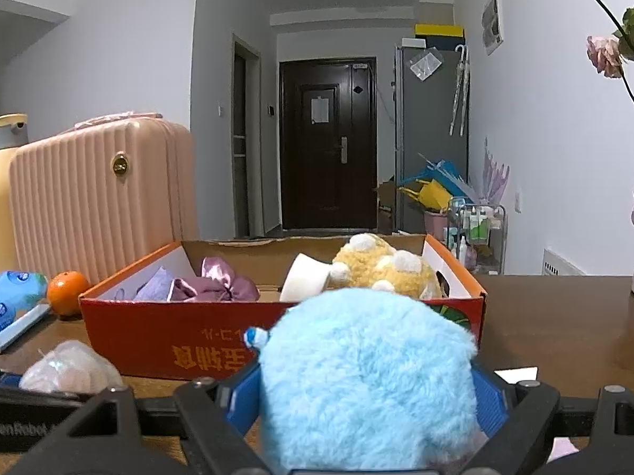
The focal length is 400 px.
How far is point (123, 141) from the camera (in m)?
0.39
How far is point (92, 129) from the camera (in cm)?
38.8
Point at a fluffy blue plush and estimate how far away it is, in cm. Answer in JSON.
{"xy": [367, 376], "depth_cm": 11.4}
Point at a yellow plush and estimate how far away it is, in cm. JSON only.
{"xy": [353, 266], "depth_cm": 31.8}
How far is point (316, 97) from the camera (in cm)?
431.6
